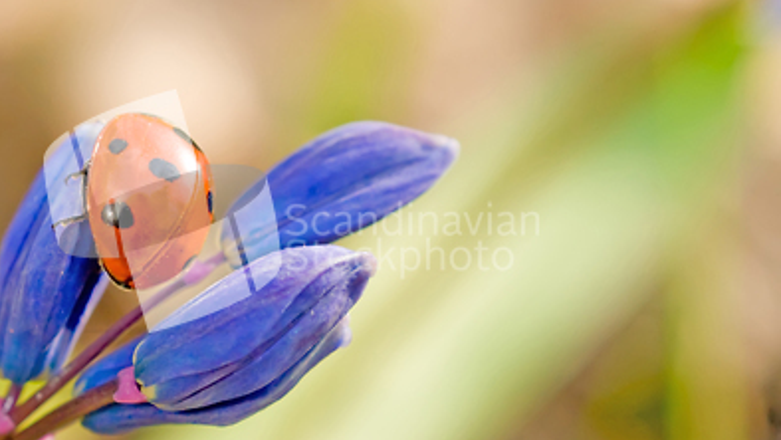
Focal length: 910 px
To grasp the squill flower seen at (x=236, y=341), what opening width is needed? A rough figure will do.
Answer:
Roughly 4 mm
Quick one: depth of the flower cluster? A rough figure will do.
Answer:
Roughly 31 mm
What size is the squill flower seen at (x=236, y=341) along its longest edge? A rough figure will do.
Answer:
Roughly 11 mm
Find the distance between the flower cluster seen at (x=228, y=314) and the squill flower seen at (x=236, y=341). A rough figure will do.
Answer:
Roughly 1 mm
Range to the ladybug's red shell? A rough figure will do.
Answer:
Roughly 31 mm
